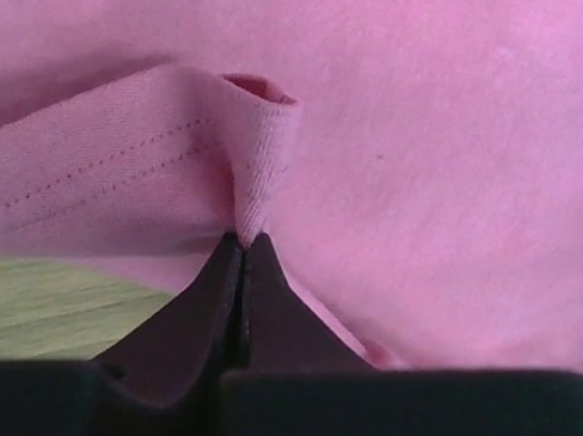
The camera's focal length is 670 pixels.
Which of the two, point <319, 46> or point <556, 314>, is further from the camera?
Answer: point <556, 314>
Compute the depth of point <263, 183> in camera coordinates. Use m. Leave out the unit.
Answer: 0.144
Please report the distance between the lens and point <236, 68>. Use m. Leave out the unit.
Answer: 0.161
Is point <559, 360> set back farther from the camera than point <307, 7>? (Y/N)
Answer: Y
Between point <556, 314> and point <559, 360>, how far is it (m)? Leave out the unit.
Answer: 0.030
